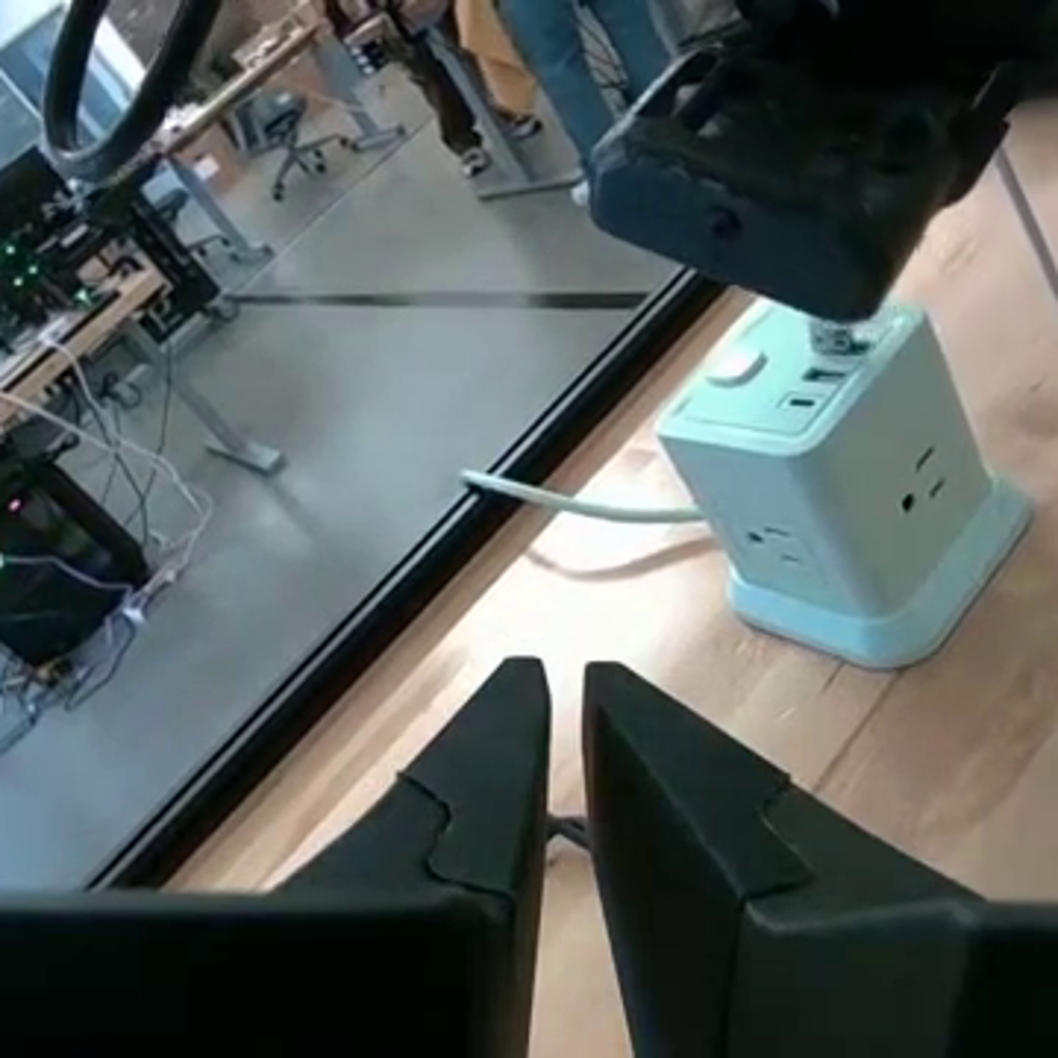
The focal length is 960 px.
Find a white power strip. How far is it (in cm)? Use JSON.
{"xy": [859, 509], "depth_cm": 26.9}
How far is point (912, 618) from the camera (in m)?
0.29
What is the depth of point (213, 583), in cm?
285.8
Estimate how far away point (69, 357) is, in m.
2.75
